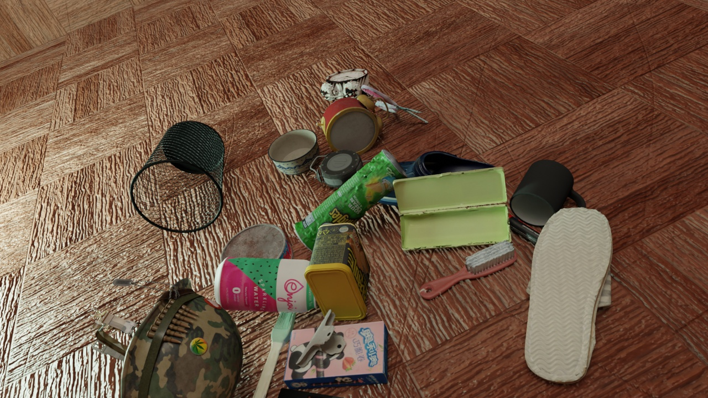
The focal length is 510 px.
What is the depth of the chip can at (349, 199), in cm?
92.2
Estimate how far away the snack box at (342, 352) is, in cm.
77.0
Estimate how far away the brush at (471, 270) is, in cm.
82.0
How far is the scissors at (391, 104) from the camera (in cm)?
116.2
